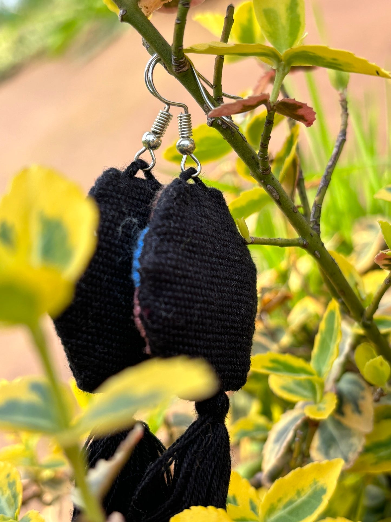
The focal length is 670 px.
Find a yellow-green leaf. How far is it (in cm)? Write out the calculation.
Position in the image: (143, 392)
Edges: (61, 439), (208, 365)
Span in pixels = √((208 - 61)² + (439 - 365)²) = 165 px
Actual span ≈ 2.0 cm
Depth = focal length × actual span / span in pixels = 670 × 2.0 / 165 = 8.1 cm
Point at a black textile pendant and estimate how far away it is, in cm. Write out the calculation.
Position in the image: (109, 282)
Edges: (88, 390), (132, 163)
Span in pixels = √((132 - 88)² + (390 - 163)²) = 231 px
Actual span ≈ 4.0 cm
Depth = focal length × actual span / span in pixels = 670 × 4.0 / 231 = 11.6 cm
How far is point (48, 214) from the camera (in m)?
0.084
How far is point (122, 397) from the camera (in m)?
0.081
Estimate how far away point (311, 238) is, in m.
0.137
